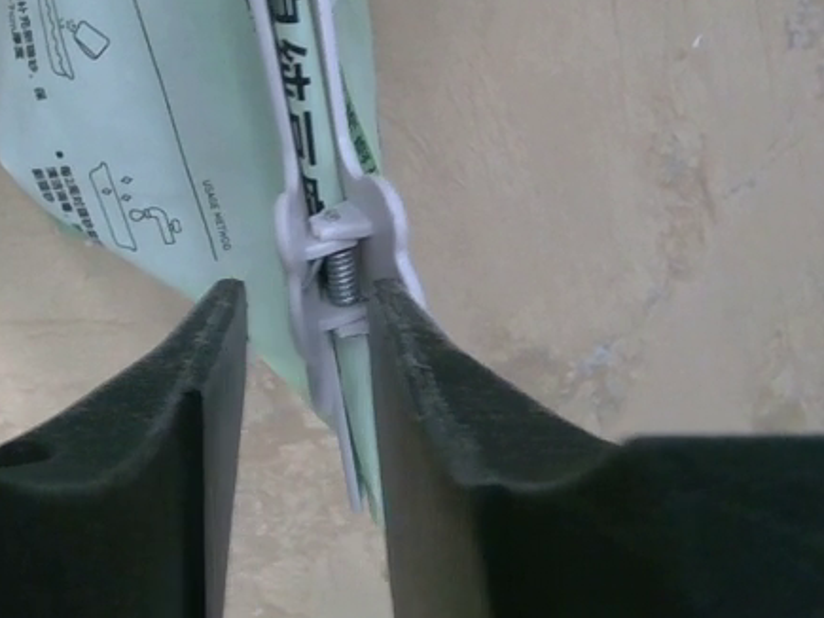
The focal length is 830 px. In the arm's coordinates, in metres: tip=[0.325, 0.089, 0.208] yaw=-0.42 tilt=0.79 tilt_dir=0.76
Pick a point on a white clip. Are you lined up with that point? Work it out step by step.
White clip: at (343, 247)
Spot straight below the gripper: (294, 283)
Gap right in the image ≈ 0.008 m
Gap up in the image ≈ 0.007 m
Image right, in the arm's axes = (cos(yaw), sin(yaw)) = (cos(-0.42), sin(-0.42)) = (0.913, -0.408)
Image up, in the arm's axes = (-sin(yaw), cos(yaw)) = (0.408, 0.913)
Move = gap right × image right + gap up × image up = 0.008 × (0.913, -0.408) + 0.007 × (0.408, 0.913) = (0.010, 0.003) m
Goal = tip + move = (0.325, 0.089) + (0.010, 0.003) = (0.335, 0.092) m
Distance to move = √(0.010² + 0.003²) = 0.010 m
Lined up (within 0.02 m)? 0.010 < 0.02, so yes
